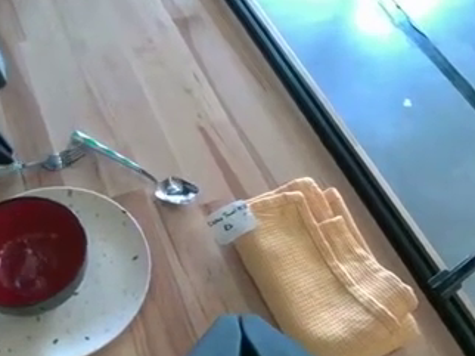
### How much length does the yellow cloth located at (341, 303) have?
19.8 centimetres.

### What's the straight distance from the cream speckled plate located at (43, 340) over to the spoon located at (177, 191)?
21.9 centimetres.

### Need to know the nearer one: the glossy red bowl or the spoon located at (177, 191).
The glossy red bowl.

